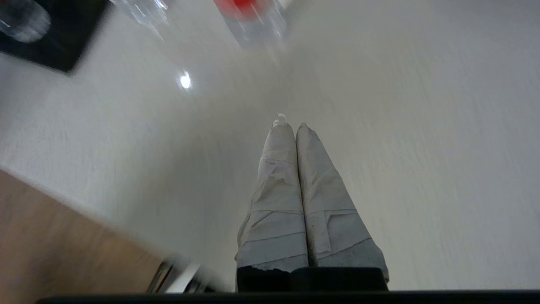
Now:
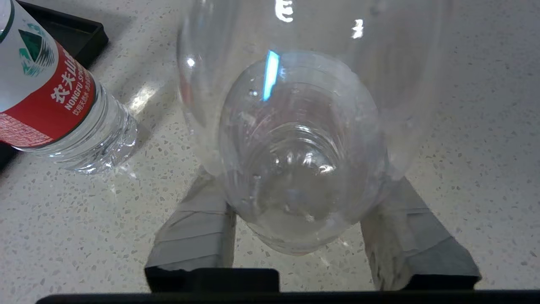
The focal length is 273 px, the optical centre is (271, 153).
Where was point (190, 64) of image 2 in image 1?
out of view
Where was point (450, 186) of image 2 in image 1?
out of view
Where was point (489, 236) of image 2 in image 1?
[358, 14]
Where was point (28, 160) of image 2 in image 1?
[110, 19]
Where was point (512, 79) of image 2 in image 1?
out of view
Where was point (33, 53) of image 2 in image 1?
out of view
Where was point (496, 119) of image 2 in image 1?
out of view
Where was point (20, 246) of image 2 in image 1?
[115, 57]
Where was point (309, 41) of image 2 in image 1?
out of view
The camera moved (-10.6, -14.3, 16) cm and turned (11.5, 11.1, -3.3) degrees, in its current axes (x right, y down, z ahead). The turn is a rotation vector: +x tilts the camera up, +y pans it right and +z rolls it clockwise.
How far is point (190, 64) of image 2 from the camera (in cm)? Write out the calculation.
In image 1: out of view, so can't triangulate
Depth: about 26.0 cm
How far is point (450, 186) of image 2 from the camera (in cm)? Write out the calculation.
In image 1: out of view, so can't triangulate
Depth: about 19.9 cm
